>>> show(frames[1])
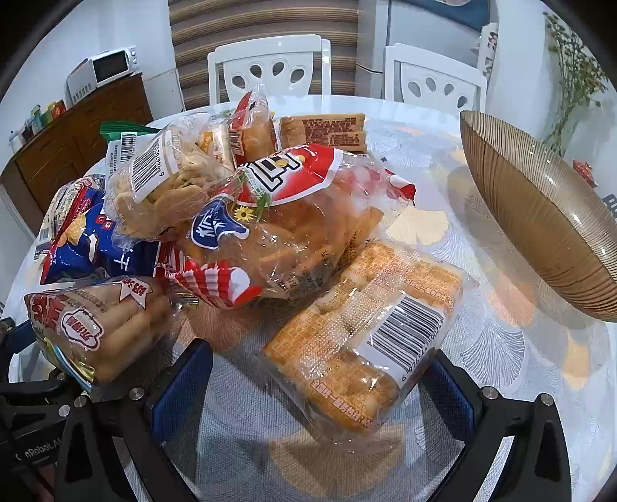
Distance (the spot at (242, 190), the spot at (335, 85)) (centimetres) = 171.2
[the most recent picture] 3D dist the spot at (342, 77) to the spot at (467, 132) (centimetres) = 161.7
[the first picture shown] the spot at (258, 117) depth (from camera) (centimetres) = 13.5
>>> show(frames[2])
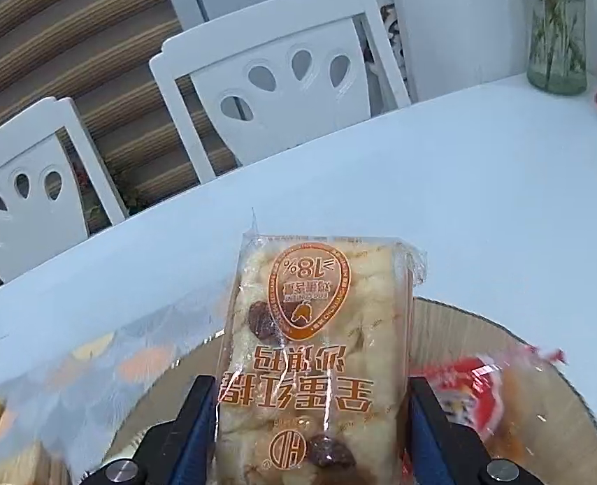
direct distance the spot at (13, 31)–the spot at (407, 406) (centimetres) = 176.9
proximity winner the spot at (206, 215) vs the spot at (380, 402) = spot at (380, 402)
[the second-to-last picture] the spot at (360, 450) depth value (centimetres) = 7.8
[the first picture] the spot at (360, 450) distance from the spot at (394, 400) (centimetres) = 3.6
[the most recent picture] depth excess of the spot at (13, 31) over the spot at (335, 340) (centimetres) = 110.5
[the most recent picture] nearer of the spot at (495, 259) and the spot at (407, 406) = spot at (407, 406)
